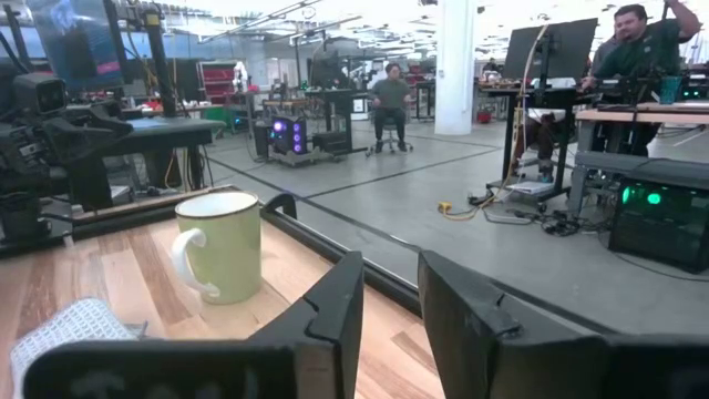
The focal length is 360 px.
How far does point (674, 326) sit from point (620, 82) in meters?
1.622

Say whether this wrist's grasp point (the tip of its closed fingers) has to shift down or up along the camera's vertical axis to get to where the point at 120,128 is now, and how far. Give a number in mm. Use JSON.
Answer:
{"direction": "up", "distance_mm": 127}

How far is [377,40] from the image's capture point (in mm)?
5486

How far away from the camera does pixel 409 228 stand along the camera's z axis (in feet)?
8.792

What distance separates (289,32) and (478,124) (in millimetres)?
3465

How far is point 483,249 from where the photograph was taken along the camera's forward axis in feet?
7.619

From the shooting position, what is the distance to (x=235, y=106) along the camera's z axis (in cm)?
526.1

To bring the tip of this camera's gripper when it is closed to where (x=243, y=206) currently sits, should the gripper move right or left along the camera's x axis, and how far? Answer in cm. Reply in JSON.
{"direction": "left", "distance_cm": 14.0}

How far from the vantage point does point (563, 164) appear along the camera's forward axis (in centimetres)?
291.2

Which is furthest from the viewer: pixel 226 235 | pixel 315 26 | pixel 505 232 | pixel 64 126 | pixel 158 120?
pixel 315 26

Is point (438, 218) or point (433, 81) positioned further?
point (433, 81)

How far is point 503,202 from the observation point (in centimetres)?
307.8

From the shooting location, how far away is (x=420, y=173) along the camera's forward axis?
408.7 cm

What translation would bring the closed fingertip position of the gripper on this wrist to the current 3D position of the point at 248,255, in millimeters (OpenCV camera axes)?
(-137, 45, 316)

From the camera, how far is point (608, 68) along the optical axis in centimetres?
244.8

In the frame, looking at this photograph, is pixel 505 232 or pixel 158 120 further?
pixel 505 232

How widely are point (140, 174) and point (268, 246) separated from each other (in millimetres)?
3625

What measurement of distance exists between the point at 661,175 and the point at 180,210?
2.431 meters

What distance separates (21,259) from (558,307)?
1933 mm

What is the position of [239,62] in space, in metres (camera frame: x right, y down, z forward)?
(-1.678, -2.012, 5.199)

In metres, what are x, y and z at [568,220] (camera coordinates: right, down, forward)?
(1.530, 0.132, 2.569)

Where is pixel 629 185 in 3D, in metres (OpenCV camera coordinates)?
(1.605, -0.093, 2.089)

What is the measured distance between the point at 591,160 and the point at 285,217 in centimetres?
238.5

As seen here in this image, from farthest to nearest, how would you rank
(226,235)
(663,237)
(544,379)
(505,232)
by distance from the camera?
(505,232)
(663,237)
(226,235)
(544,379)

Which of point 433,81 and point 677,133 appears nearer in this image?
point 677,133

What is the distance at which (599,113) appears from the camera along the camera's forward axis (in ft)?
7.267

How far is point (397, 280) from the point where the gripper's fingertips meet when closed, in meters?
0.349
